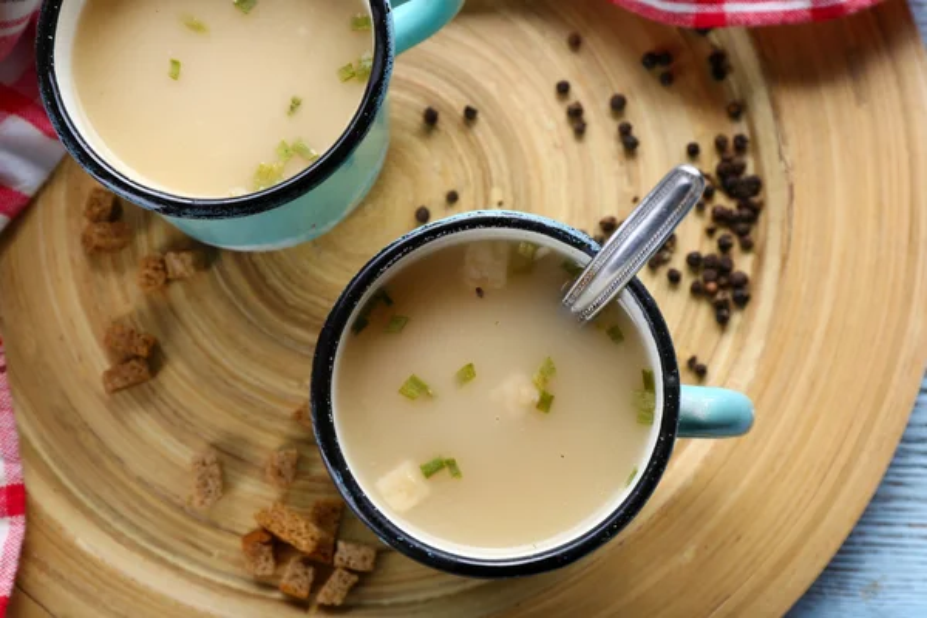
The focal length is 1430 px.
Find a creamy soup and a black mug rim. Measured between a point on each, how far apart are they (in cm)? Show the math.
Creamy soup: pixel (492, 402), depth ~ 35.2 cm
Black mug rim: pixel (345, 471), depth ~ 34.3 cm
Offset in the image plane ~ 3.9 cm
Depth offset = 35.2 - 34.3 = 0.9 cm
Distance = sqrt(offset in the image plane**2 + depth offset**2) = sqrt(3.9**2 + 0.9**2) = 4.0 cm
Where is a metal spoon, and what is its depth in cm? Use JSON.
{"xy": [635, 243], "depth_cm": 30.9}
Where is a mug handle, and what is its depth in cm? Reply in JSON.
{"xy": [714, 413], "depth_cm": 34.2}
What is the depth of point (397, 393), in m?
0.353
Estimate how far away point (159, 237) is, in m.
0.411
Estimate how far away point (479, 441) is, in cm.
35.1
